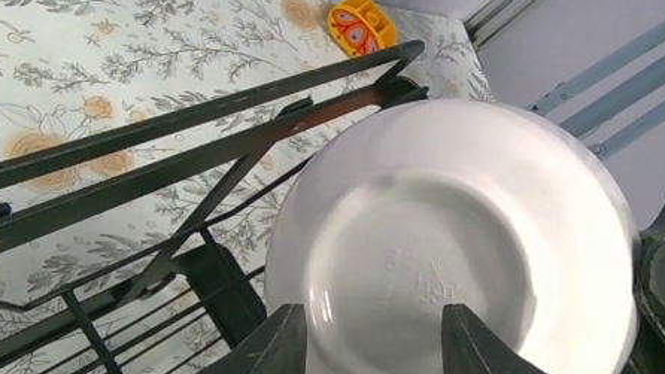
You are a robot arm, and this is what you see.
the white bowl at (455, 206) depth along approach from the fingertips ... 3 cm
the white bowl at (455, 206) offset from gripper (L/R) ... right: 2 cm
